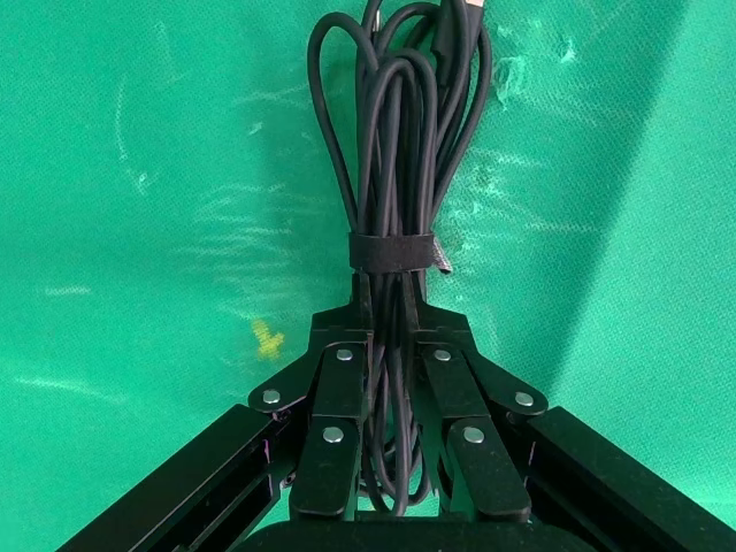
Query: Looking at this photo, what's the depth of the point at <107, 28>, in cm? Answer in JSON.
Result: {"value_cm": 17.5}
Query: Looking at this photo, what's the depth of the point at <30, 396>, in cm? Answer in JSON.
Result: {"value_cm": 20.9}
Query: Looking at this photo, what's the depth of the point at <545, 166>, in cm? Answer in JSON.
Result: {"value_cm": 17.1}
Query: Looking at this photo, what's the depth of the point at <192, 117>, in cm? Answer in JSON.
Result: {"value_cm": 17.9}
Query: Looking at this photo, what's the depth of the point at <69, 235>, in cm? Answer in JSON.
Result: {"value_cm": 19.2}
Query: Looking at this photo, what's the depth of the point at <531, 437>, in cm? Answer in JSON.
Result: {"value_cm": 10.1}
